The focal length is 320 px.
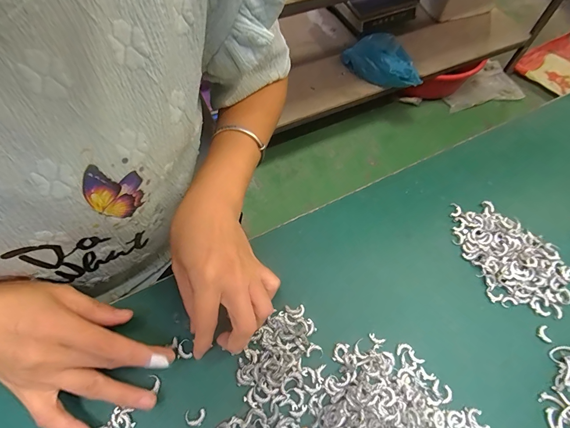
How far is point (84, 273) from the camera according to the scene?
280mm

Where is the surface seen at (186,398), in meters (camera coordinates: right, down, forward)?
(-0.077, 0.144, 0.248)

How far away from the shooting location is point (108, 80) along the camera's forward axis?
180 mm

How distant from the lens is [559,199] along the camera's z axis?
342mm

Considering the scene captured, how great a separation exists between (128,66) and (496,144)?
1.296 feet

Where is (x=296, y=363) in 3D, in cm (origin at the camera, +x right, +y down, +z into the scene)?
(0.9, 12.2, 25.7)

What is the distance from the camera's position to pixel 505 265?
30.0 centimetres

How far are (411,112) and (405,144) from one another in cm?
16.2

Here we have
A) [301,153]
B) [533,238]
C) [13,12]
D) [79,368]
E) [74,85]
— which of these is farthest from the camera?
[301,153]

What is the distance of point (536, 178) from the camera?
356 mm

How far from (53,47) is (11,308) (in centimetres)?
17.4

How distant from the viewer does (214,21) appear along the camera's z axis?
23.9 cm

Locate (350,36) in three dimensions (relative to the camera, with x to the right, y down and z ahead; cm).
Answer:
(26.3, -71.3, 126.9)

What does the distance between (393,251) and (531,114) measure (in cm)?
27.1

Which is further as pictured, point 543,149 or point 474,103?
point 474,103

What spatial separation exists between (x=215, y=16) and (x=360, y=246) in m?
0.235

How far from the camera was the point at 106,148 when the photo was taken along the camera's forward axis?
195mm

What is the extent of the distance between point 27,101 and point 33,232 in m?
0.085

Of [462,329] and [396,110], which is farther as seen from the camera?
[396,110]

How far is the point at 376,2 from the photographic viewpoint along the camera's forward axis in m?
1.245

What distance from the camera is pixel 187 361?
0.850 feet

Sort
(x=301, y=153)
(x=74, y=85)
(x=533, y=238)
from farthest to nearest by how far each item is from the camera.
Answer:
(x=301, y=153) → (x=533, y=238) → (x=74, y=85)

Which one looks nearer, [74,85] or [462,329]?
[74,85]
